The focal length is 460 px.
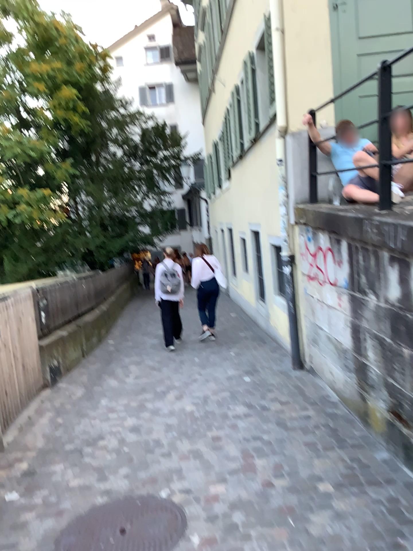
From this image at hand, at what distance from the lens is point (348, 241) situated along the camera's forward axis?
347 centimetres

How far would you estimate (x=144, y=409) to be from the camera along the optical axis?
456 centimetres

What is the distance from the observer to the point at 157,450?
3.57m

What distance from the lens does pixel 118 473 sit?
325cm

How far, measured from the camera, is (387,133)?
3066mm

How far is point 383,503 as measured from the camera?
2.55 meters

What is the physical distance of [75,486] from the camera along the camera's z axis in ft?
10.3

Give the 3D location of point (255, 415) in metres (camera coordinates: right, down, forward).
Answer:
(0.45, 1.29, 4.05)

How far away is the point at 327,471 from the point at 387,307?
3.66 ft

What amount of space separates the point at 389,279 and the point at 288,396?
2018mm

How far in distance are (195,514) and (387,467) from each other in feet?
4.09

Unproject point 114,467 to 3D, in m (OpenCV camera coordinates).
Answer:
(-0.67, 1.45, 3.36)

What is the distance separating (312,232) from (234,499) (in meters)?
2.63

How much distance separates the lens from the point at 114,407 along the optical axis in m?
4.72

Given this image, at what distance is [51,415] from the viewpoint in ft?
15.2

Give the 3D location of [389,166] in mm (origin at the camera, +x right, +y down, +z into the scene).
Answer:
(1220, -688, 3037)

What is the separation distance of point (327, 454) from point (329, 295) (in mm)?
1450
